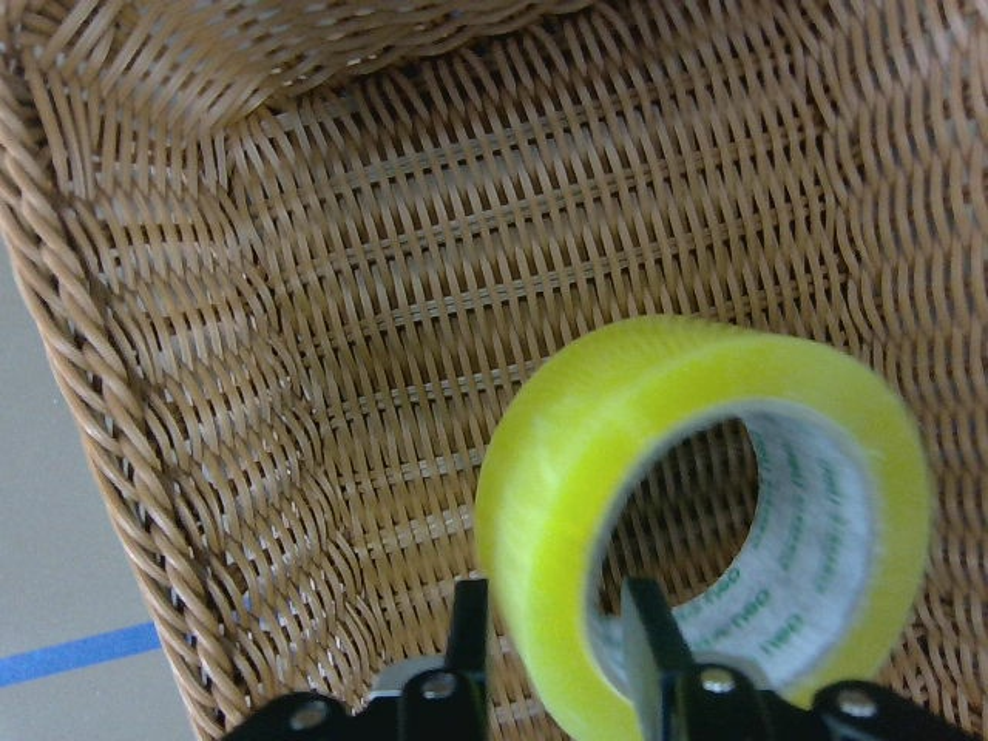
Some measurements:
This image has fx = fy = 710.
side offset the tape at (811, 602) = Right: 7.6 cm.
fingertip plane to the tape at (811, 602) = 4.0 cm.
